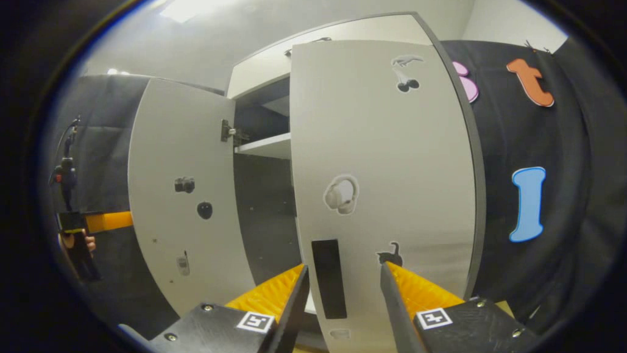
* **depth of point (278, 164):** 62.5 centimetres
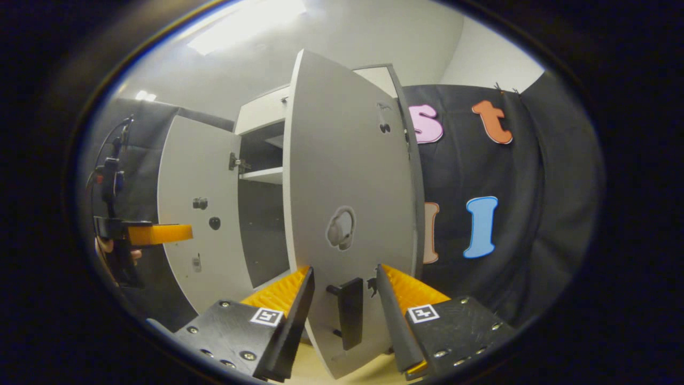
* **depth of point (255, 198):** 53.8 centimetres
